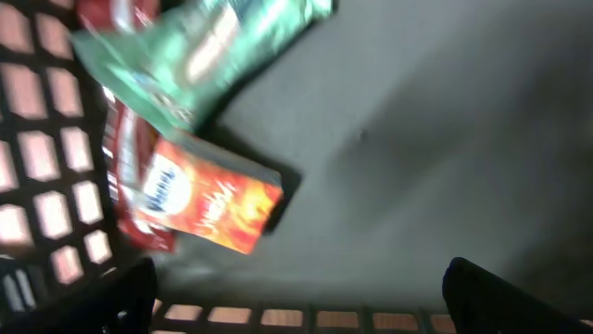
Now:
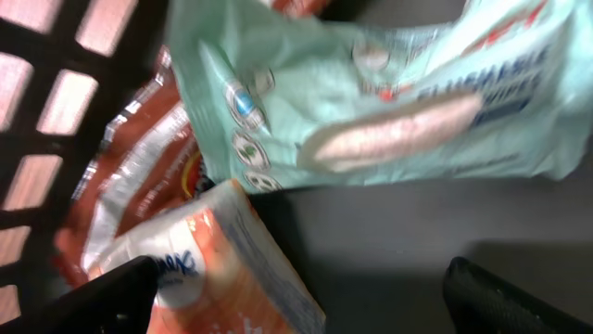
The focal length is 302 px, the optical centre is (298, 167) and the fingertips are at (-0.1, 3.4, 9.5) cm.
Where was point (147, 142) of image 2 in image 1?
[124, 139]
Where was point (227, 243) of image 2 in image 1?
[183, 151]
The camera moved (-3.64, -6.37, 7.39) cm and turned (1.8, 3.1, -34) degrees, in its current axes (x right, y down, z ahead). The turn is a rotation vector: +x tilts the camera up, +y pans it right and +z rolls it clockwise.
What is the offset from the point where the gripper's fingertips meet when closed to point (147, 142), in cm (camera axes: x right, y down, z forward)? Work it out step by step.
Same point in image 1: (124, 139)
Lens distortion: small
With the camera's turn undone = (124, 139) rotated by (-1.8, -3.1, 34) degrees = (148, 48)
Parallax in y = 48 - 142 = -94 px
Pixels from centre = 48 - 167 = -119 px
Depth = (focal length × move down - pixels from centre × move ahead) / parallax = (302 × (-6.37) - (-119) × 7.39) / (-94) = (-1923.74 - (-879.41)) / (-94) = -1044.33 / (-94) = 11.1 cm
Right of the camera = (x - centre x) × depth / focal length = (147 - 298) × 11.1 / 302 = -5.5 cm
Down from the camera = (y - centre y) × depth / focal length = (142 - 167) × 11.1 / 302 = -0.9 cm
Offset = (right, down, depth) - fingertips = (-5.5, -0.9, 11.1) - (-0.1, 3.4, 9.5) = (-5.4, -4.3, 1.6) cm
Between the fingers? no
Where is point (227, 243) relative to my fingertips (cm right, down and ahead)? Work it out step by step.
Same point in image 1: (183, 151)
Lens distortion: small
With the camera's turn undone = (183, 151) rotated by (-1.8, -3.1, 34) degrees = (192, 92)
Parallax in y = 92 - 243 = -151 px
Pixels from centre = 92 - 167 = -75 px
Depth = (focal length × move down - pixels from centre × move ahead) / parallax = (302 × (-6.37) - (-75) × 7.39) / (-151) = (-1923.74 - (-554.25)) / (-151) = -1369.49 / (-151) = 9.1 cm
Right of the camera = (x - centre x) × depth / focal length = (227 - 298) × 9.1 / 302 = -2.1 cm
Down from the camera = (y - centre y) × depth / focal length = (243 - 167) × 9.1 / 302 = 2.3 cm
Offset = (right, down, depth) - fingertips = (-2.1, 2.3, 9.1) - (-0.1, 3.4, 9.5) = (-2.0, -1.1, -0.4) cm
Between the fingers? maybe
